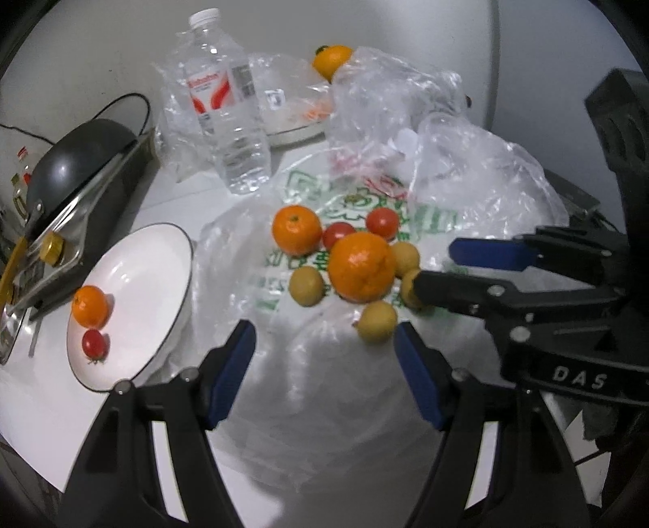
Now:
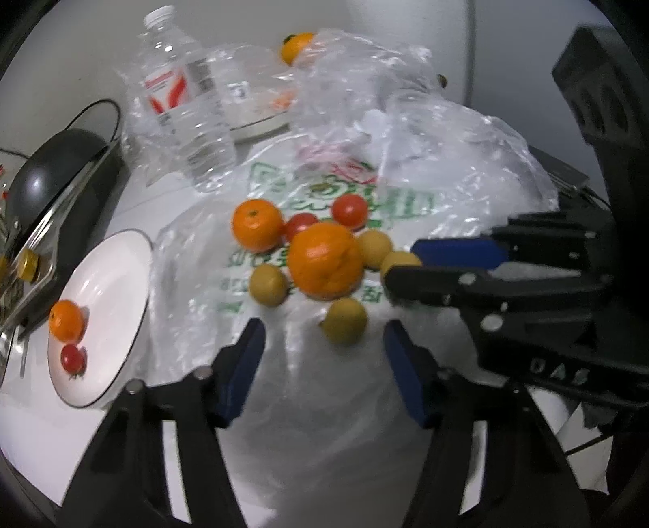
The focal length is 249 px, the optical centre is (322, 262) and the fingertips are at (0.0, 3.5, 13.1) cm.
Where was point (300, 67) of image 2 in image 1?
[340, 83]
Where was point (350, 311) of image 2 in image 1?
[382, 313]
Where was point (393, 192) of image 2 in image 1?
[421, 208]
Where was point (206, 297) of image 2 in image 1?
[244, 293]
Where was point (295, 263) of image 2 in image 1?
[336, 267]
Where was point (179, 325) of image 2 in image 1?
[218, 318]
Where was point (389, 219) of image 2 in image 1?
[417, 232]
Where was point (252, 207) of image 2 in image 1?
[294, 213]
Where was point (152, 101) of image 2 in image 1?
[194, 100]
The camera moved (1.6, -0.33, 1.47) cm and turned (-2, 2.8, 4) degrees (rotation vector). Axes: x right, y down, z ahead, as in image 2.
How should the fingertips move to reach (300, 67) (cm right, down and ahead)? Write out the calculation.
Same point in image 1: (340, 83)
Lens distortion: too large to triangulate
Depth by eye ≈ 18.2 cm
Right of the camera ≈ -2.1 cm
Down from the camera ≈ -18.4 cm
From the fingertips = (right, down, depth) - fingertips = (-2.1, -18.4, 18.2) - (0.0, 3.5, 13.1) = (-2.1, -21.9, 5.1) cm
Between the fingers? no
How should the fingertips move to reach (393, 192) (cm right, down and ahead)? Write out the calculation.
Same point in image 1: (421, 208)
Lens distortion: too large to triangulate
Depth by eye ≈ 20.4 cm
Right of the camera ≈ 6.1 cm
Down from the camera ≈ -6.1 cm
From the fingertips = (right, down, depth) - fingertips = (6.1, -6.1, 20.4) - (0.0, 3.5, 13.1) = (6.1, -9.6, 7.3) cm
Between the fingers? no
